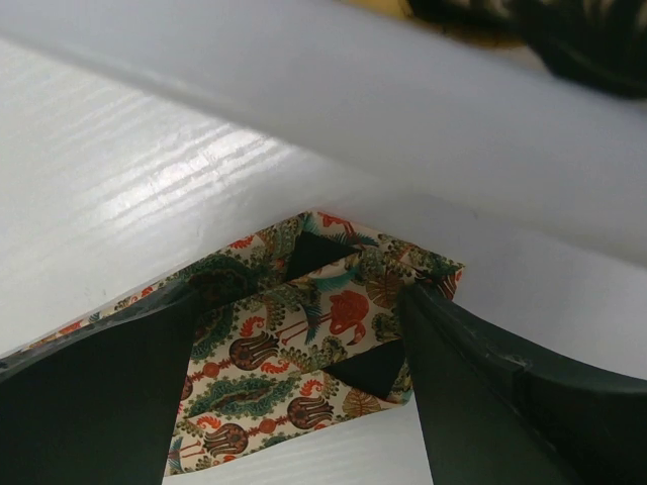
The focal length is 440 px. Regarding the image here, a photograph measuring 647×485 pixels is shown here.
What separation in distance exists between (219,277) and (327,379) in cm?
5.3

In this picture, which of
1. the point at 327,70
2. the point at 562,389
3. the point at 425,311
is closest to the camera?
the point at 562,389

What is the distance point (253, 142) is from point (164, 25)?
4.8cm

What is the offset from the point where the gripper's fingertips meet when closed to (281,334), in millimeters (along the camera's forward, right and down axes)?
(3, -6, 15)

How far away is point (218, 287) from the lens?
15.3 centimetres

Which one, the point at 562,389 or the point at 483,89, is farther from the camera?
the point at 483,89

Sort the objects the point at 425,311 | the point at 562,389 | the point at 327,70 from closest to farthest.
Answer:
the point at 562,389
the point at 425,311
the point at 327,70

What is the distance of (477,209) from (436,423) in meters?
0.073

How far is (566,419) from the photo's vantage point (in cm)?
5.9

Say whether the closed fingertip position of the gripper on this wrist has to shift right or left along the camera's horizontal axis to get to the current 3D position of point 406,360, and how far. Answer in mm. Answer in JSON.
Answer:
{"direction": "right", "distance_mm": 38}

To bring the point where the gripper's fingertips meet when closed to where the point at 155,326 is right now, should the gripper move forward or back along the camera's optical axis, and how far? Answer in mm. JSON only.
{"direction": "back", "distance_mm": 42}

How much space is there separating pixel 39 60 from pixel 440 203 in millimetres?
148

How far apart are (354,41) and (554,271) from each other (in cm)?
10.4

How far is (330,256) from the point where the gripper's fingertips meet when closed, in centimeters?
1.7

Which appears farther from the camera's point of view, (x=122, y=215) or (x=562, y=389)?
(x=122, y=215)

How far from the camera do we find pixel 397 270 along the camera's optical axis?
148 millimetres

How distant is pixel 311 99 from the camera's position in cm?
14.6

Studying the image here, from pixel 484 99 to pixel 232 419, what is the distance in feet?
0.475

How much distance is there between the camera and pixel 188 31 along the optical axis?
0.143 metres

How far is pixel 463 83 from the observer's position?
14.3cm

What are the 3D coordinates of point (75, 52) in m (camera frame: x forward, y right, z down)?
(0.146, -0.086, -0.066)

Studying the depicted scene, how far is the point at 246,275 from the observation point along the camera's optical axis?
0.152 meters

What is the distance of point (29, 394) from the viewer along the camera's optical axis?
2.29 inches

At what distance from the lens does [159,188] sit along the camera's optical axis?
155 mm

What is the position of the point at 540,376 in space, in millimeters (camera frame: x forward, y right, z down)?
(73, 36, 22)

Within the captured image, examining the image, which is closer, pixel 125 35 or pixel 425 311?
pixel 425 311

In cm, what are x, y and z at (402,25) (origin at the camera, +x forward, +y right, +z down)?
(14.0, 2.5, -6.9)
